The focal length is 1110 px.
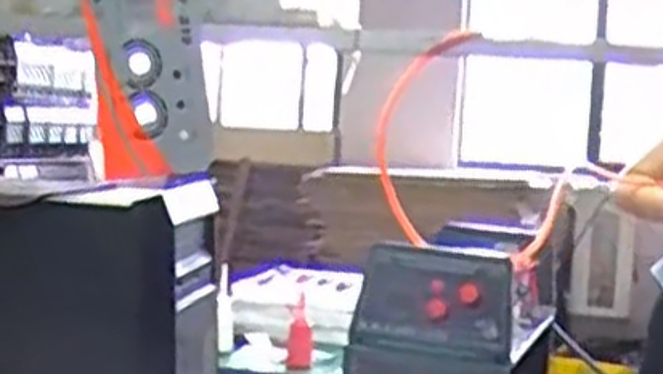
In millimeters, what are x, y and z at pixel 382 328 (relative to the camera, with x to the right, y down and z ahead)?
(61, 168, 1329)

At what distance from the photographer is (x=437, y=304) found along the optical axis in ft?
4.317

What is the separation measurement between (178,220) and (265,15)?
275mm

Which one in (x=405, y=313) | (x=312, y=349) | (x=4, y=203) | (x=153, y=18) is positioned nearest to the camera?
(x=153, y=18)

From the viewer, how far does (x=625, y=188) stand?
1970 millimetres

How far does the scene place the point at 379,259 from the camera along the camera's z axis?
131.5cm

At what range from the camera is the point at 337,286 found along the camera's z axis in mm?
2295

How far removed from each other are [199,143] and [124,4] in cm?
11.0

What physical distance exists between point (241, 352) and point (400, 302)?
683mm

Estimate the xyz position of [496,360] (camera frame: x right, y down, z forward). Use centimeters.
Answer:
(19.1, 20.0, 128.8)

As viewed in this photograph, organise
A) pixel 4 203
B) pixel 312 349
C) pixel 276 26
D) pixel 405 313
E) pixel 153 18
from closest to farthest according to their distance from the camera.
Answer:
1. pixel 153 18
2. pixel 4 203
3. pixel 276 26
4. pixel 405 313
5. pixel 312 349

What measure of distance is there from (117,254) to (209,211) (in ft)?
0.360

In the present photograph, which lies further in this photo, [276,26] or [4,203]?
[276,26]

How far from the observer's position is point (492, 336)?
1.299m

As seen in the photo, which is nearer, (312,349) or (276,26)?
(276,26)

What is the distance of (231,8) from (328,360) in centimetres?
93.1

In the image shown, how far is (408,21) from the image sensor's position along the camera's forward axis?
123.9 centimetres

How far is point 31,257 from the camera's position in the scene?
3.568 ft

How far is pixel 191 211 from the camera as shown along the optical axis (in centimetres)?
111.1

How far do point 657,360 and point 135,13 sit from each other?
153.6cm

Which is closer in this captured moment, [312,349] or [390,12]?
[390,12]

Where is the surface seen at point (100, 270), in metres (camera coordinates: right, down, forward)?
(-0.228, 0.082, 1.103)

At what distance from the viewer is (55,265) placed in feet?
3.596
